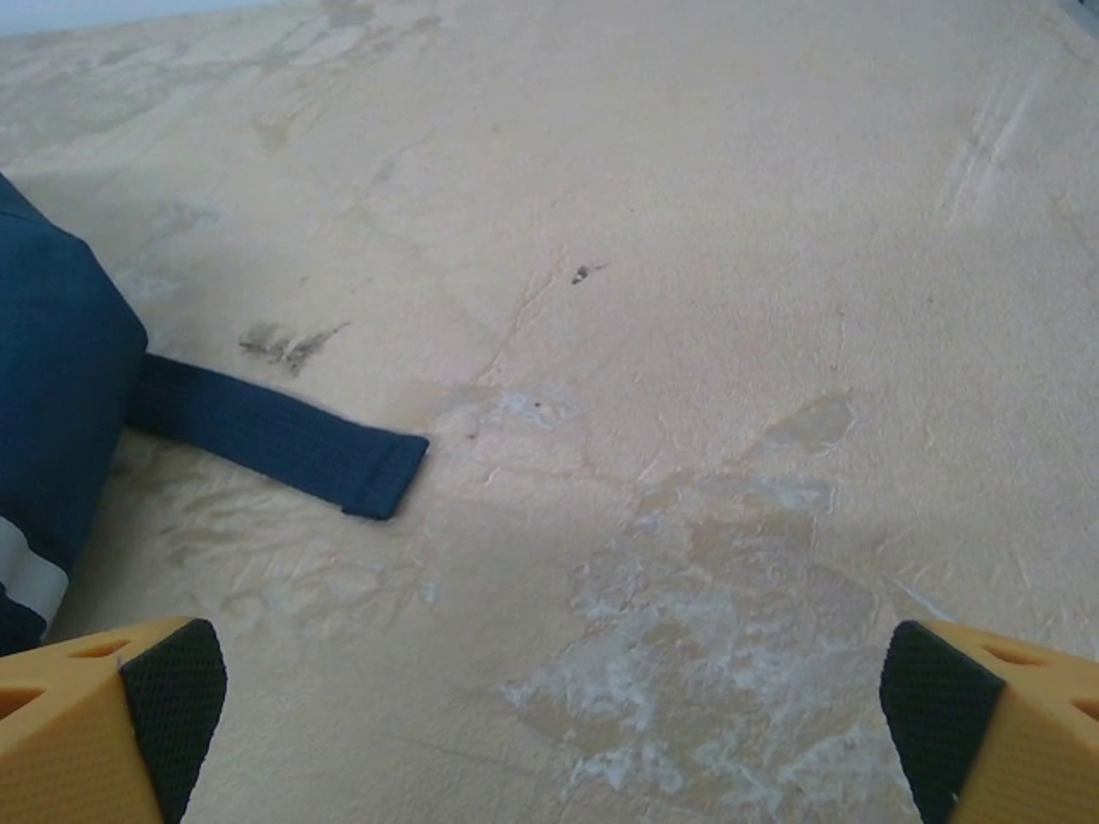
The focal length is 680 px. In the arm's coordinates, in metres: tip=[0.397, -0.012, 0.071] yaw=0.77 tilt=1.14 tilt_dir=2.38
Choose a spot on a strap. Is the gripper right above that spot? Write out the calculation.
Strap: at (356, 467)
Where the gripper would land: (573, 746)
Offset right in the image: about -0.058 m
Offset up in the image: about 0.068 m
Image right, in the arm's axes = (cos(yaw), sin(yaw)) = (cos(0.77), sin(0.77)) = (0.718, 0.696)
Image up, in the arm's axes = (-sin(yaw), cos(yaw)) = (-0.696, 0.718)
Move = offset right * image right + offset up * image up = -0.058 * (0.718, 0.696) + 0.068 * (-0.696, 0.718) = (-0.089, 0.008) m
Target = tip + move = (0.397, -0.012) + (-0.089, 0.008) = (0.308, -0.004) m
Distance to move = sqrt((-0.089)^2 + 0.008^2) = 0.089 m
Lined up (within 0.02 m)? 0.089 >= 0.02, so no
